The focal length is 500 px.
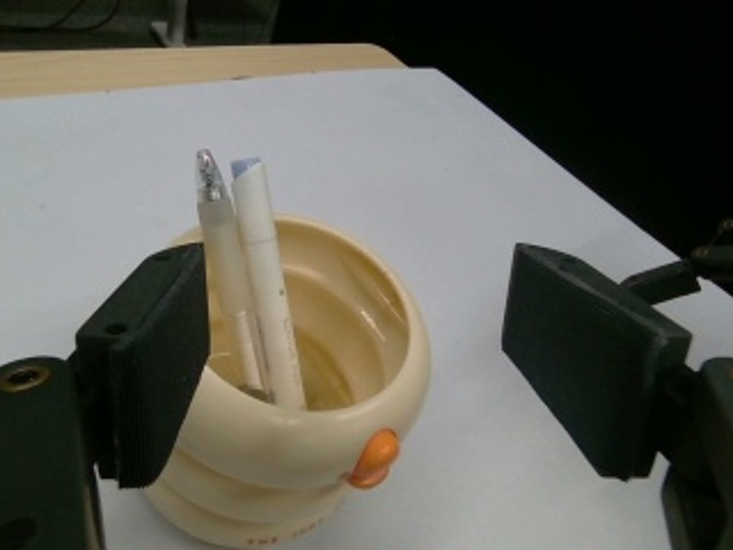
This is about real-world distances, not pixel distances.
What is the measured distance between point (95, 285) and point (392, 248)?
19.2 cm

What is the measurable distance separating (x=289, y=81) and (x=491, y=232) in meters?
0.233

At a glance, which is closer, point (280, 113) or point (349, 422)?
point (349, 422)

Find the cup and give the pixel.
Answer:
[298,448]

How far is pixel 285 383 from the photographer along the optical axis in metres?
0.186

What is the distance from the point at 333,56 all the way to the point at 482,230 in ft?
1.021

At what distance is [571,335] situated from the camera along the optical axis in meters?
0.092

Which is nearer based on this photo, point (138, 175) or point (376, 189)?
point (138, 175)

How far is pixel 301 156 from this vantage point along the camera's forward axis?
389 millimetres

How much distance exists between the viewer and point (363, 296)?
0.204 m

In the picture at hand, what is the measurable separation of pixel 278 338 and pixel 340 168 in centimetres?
24.2

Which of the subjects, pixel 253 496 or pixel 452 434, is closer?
pixel 253 496

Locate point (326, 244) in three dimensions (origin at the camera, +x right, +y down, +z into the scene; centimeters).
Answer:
(-1.6, -1.2, 19.6)

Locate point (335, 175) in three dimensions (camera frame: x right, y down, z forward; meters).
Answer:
(-0.025, -0.078, 0.387)

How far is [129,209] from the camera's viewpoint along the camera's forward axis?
0.289 metres

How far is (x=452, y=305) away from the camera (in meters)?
0.335

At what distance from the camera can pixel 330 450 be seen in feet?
0.450

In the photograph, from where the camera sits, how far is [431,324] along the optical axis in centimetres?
31.7
